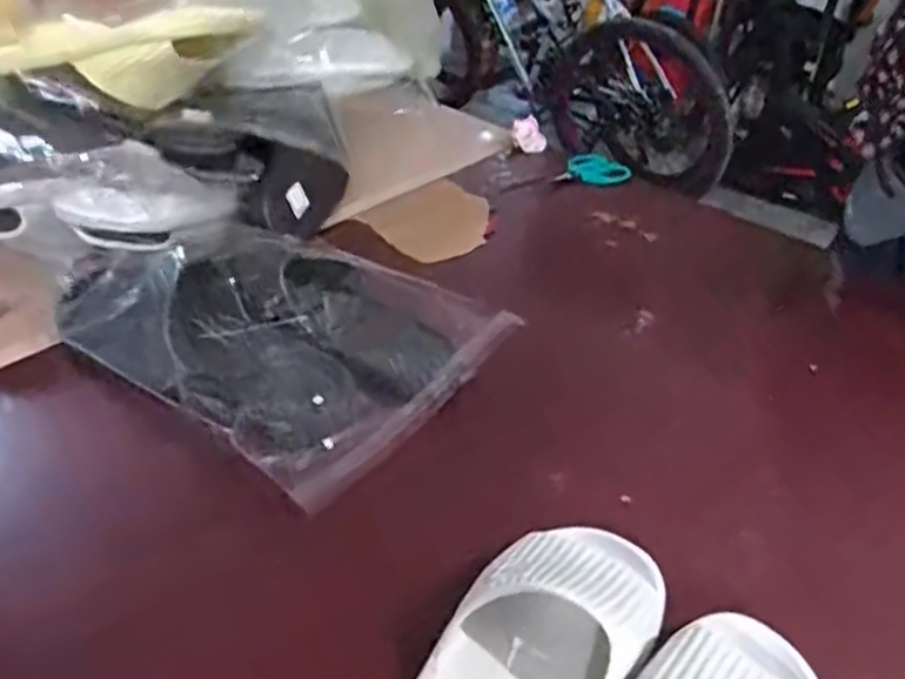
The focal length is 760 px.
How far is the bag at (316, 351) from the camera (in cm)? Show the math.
Edges: (92, 255), (383, 459)
Real size: about 29.6 cm
Apparent size = sqrt((383 - 92)^2 + (459 - 255)^2) = 355 px
Distance from the camera = focal length * real size / apparent size = 760 * 29.6 / 355 = 63.4 cm
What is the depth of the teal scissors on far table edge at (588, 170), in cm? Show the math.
Edges: (553, 181), (632, 173)
Real size: about 11.1 cm
Apparent size = sqrt((632 - 553)^2 + (181 - 173)^2) = 79 px
Distance from the camera = focal length * real size / apparent size = 760 * 11.1 / 79 = 106.8 cm
